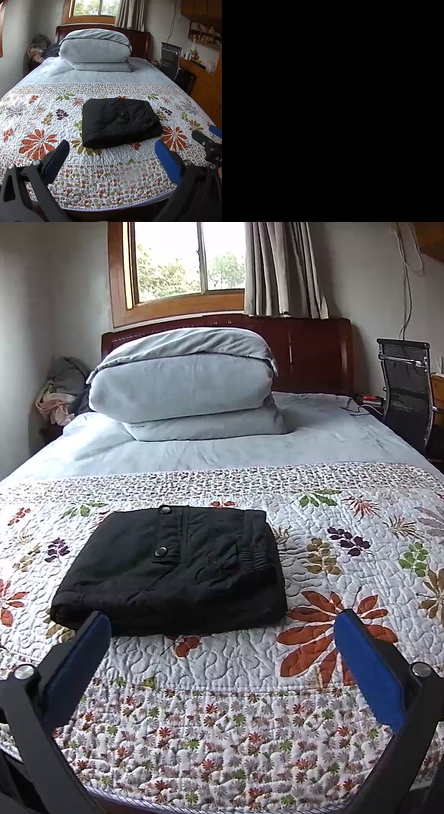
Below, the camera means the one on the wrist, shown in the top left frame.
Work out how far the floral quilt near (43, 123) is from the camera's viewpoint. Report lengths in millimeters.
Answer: 446 mm.
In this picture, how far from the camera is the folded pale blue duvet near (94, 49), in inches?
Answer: 32.4 in.
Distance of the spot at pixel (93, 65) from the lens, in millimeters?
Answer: 927 mm.
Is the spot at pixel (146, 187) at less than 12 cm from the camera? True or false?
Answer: False.
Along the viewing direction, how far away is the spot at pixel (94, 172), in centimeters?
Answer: 30.4 cm.
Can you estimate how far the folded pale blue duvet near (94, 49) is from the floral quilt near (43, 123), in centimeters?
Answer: 74.2 cm.
